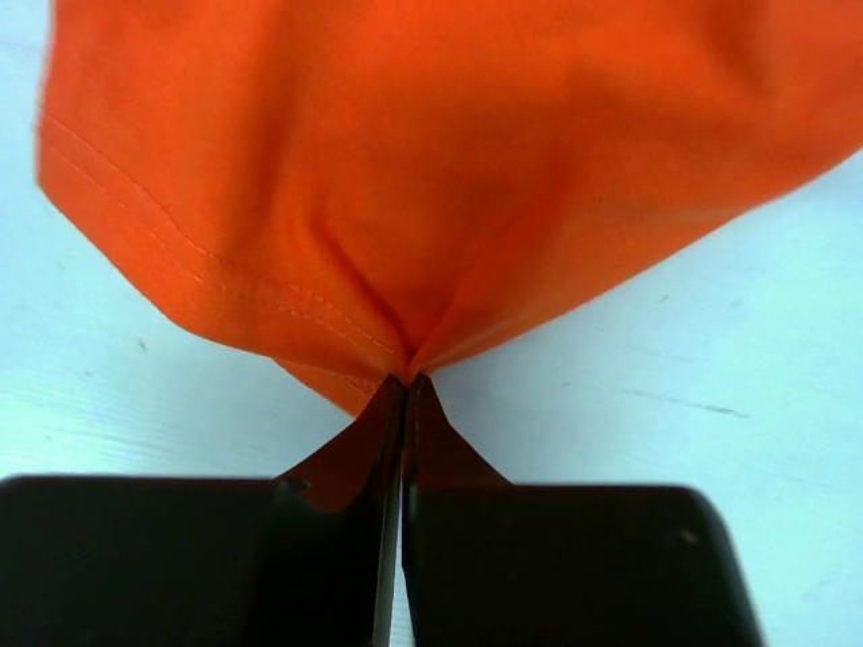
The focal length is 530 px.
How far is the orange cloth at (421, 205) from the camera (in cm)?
13.5
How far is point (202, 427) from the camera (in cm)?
17.1
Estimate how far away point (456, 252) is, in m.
0.137
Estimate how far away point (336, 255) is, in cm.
13.9
